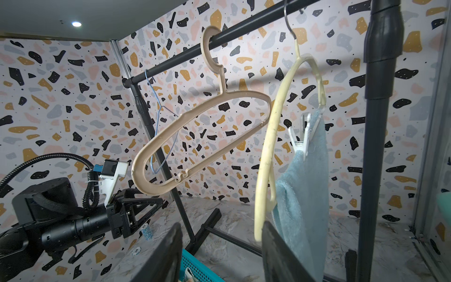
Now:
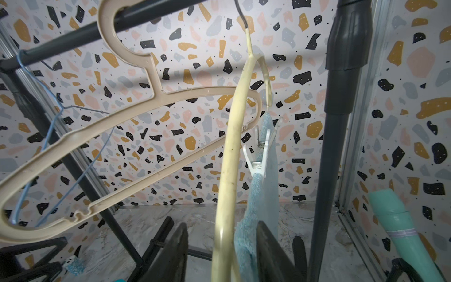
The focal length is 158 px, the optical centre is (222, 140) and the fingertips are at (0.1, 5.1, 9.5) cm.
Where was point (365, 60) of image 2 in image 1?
[398, 52]
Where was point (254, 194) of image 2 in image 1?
[294, 161]
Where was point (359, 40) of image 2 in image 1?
[390, 36]
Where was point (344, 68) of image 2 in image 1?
[378, 59]
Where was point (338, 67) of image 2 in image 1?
[373, 59]
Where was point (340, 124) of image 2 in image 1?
[380, 107]
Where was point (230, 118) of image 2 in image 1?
[276, 98]
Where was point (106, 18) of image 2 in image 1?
[205, 41]
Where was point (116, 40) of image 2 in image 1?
[209, 55]
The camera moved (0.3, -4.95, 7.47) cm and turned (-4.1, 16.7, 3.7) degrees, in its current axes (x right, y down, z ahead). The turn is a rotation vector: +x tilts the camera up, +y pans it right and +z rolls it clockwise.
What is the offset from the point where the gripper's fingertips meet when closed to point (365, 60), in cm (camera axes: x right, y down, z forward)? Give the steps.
Same point in image 1: (398, 52)
Lens distortion: small
Without the rotation = (398, 52) rotated by (4.1, -16.7, -3.7) degrees = (318, 50)
Parallax in x = 318 − 365 = -47 px
Pixels from centre = 318 − 222 = 96 px
Depth = (focal length × move right − pixels from centre × move ahead) / parallax = (158 × 0.3 − 96 × 7.47) / (-47) = (47.4 − 717.12) / (-47) = -669.72 / (-47) = 14.2 cm
Right of the camera ≈ 12.9 cm
Down from the camera ≈ -6.7 cm
From the fingertips = (right, down, depth) − fingertips = (12.9, -6.7, 14.2) − (0.1, 5.1, 9.5) = (12.8, -11.8, 4.7) cm
Would the fingertips close on that exact spot? no
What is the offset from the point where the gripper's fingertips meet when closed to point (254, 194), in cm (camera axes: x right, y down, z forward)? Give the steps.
Same point in image 1: (294, 161)
Lens distortion: small
Without the rotation = (294, 161) rotated by (4.1, -16.7, -3.7) degrees = (244, 145)
Parallax in y = 145 − 194 = -49 px
Pixels from centre = 145 − 140 = 5 px
Depth = (focal length × move down − pixels from centre × move ahead) / parallax = (158 × (-4.95) − 5 × 7.47) / (-49) = (-782.1 − 37.35) / (-49) = -819.45 / (-49) = 16.7 cm
Right of the camera ≈ 3.4 cm
Down from the camera ≈ 5.3 cm
From the fingertips = (right, down, depth) − fingertips = (3.4, 5.3, 16.7) − (0.1, 5.1, 9.5) = (3.3, 0.2, 7.2) cm
Would the fingertips close on that exact spot? no
